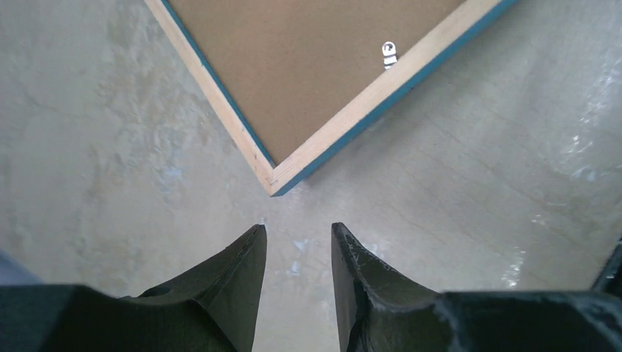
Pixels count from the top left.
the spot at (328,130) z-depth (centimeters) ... 20.8
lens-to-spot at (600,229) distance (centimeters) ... 20.2
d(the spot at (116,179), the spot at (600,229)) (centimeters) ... 43.6
